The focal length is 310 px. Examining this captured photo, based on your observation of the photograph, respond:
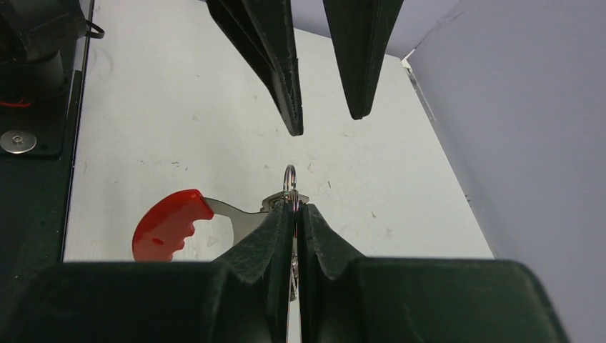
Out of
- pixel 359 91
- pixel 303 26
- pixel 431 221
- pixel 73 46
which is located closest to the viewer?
pixel 359 91

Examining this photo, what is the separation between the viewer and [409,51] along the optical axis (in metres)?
0.87

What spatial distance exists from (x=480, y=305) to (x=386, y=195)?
21.65 inches

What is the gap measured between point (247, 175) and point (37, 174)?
0.24 m

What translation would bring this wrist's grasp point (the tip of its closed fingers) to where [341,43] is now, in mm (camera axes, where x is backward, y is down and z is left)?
(-5, -82, -24)

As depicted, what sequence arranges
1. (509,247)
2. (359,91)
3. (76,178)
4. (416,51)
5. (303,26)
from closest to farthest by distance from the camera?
(359,91) → (76,178) → (509,247) → (303,26) → (416,51)

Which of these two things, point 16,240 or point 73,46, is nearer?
point 16,240

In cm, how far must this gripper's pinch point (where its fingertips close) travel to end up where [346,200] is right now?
37.2

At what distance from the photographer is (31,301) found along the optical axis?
0.03 metres

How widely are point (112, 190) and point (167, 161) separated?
0.07 metres

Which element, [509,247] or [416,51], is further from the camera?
[416,51]

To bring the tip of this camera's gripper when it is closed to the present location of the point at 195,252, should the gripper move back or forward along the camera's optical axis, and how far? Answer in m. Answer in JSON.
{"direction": "forward", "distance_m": 0.212}

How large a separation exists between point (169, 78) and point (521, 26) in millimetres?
681

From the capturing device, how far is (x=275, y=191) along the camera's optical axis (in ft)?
1.50

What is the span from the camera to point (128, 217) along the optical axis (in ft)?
1.14

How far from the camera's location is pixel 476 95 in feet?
2.32

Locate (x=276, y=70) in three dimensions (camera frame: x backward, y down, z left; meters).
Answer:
(-0.128, -0.042, 0.010)

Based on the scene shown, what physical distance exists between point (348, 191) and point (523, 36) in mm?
489

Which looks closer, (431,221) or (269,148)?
(269,148)

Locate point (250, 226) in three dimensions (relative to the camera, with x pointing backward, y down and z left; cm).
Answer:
(-15.6, 2.8, 2.5)

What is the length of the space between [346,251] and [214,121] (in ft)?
1.37

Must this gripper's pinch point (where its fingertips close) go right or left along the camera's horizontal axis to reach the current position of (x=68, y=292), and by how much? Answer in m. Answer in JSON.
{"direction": "left", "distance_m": 0.021}

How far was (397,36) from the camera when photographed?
0.81 meters

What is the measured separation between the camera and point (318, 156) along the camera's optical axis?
531 millimetres

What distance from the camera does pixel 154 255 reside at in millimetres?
173

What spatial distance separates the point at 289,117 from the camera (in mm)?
145

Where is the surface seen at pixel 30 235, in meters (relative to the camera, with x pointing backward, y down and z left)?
(-0.297, 0.062, 0.262)
